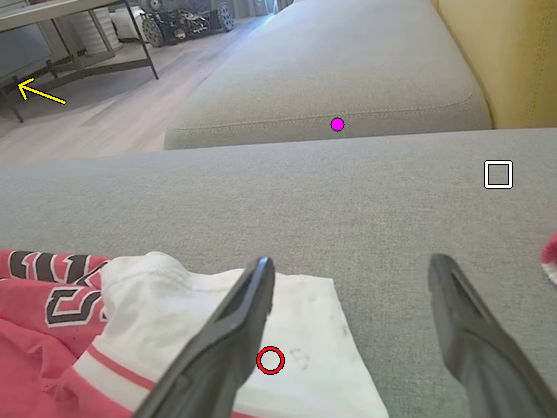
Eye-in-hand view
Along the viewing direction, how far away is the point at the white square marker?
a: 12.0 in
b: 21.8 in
a: 12.0 in

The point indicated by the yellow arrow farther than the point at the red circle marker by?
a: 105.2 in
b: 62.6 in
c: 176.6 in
a: 105.2 in

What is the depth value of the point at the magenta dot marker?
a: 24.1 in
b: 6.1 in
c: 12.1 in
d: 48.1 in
a: 24.1 in

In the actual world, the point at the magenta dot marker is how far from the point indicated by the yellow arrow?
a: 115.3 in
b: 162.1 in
a: 115.3 in

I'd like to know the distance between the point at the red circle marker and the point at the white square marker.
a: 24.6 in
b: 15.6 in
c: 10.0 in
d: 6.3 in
c: 10.0 in

